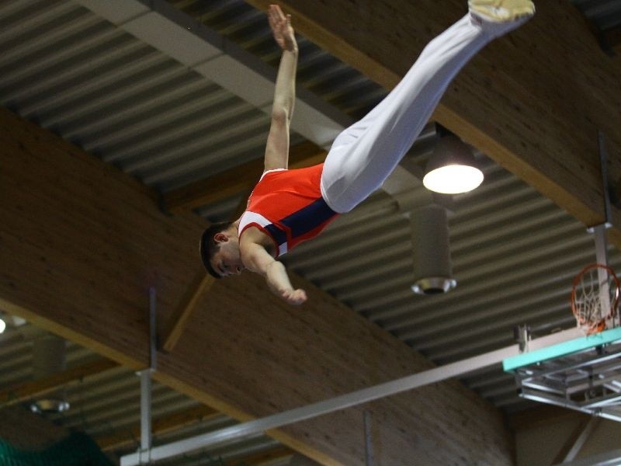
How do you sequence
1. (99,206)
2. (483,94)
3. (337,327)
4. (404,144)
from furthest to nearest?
(337,327)
(99,206)
(483,94)
(404,144)

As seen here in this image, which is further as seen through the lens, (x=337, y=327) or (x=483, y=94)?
(x=337, y=327)

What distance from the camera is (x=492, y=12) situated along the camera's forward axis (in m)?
6.16

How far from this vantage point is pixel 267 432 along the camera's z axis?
14094 millimetres

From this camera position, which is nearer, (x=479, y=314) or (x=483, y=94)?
(x=483, y=94)

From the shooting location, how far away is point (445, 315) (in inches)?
626

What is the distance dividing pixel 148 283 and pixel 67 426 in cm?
421

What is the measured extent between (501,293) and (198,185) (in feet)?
12.4

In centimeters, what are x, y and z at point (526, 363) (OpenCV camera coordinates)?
(160, 97, 1090)

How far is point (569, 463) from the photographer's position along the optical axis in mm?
11688

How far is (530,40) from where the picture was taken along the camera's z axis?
1155cm

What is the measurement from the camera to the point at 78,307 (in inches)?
493

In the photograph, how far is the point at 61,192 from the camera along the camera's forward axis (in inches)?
496

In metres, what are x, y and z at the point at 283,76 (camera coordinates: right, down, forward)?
(-0.14, -0.80, 7.49)

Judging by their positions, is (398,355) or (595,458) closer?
(595,458)

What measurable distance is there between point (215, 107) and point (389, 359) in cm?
442

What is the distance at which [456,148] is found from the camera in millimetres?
11344

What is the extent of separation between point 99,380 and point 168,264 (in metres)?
3.27

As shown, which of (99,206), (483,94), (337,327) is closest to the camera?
(483,94)

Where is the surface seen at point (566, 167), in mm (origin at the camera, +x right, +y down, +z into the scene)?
(2006, -515, 11555)

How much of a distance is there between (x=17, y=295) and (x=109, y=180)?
1622 millimetres

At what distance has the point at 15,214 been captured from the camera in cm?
1219

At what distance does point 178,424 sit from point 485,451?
3.53m
